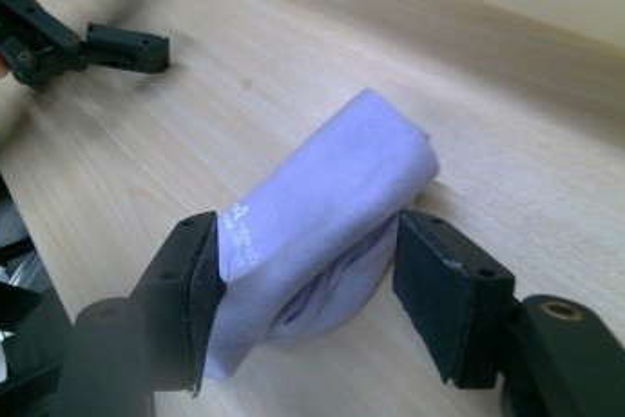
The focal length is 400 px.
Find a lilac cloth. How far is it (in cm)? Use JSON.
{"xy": [307, 234], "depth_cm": 11.7}
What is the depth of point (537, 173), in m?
0.117
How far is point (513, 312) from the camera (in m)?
0.069
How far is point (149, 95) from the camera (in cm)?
22.3
